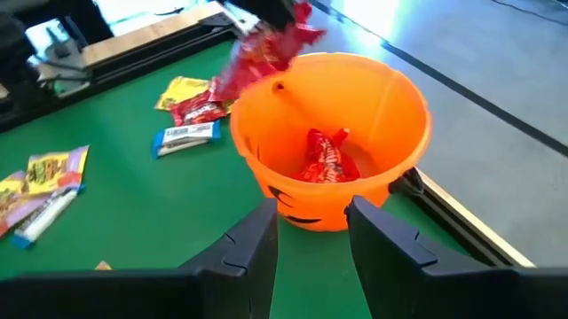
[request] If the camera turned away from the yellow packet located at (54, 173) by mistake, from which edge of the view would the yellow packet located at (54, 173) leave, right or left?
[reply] left
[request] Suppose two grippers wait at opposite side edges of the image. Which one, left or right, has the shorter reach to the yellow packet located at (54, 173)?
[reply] left
